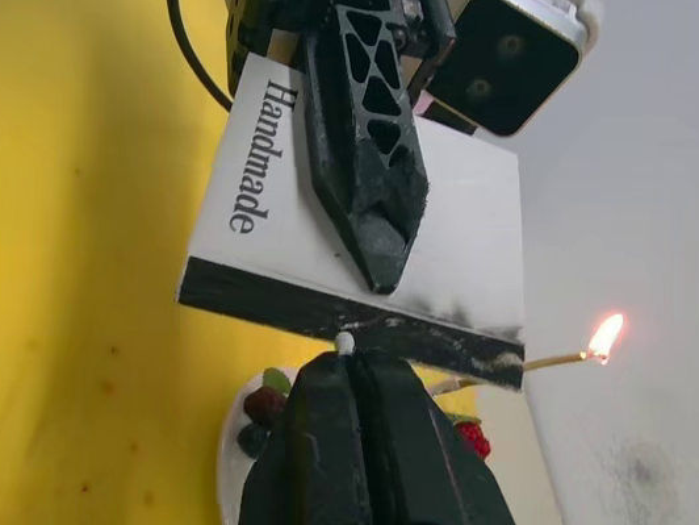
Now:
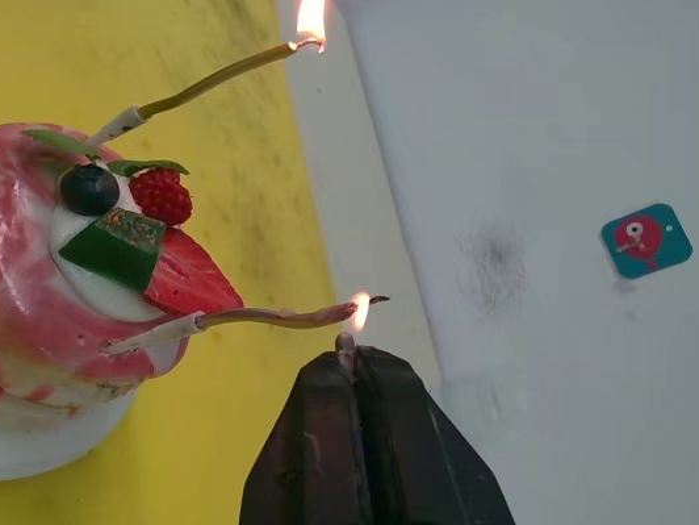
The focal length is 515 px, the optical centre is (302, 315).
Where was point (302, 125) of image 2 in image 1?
hidden
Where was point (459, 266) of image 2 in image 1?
[601, 481]
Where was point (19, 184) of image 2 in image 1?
hidden
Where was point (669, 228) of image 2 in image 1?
out of view
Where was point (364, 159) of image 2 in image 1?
hidden
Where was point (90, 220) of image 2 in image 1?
hidden
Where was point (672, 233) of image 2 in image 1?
out of view
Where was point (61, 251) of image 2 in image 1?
hidden
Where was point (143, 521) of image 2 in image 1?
out of view
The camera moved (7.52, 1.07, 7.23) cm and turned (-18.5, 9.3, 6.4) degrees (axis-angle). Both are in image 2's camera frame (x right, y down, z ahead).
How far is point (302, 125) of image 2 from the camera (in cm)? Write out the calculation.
Same point in image 1: hidden, so can't triangulate
Estimated depth ≈ 48.4 cm
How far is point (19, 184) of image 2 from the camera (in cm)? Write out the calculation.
Same point in image 1: hidden, so can't triangulate
Estimated depth ≈ 13.2 cm
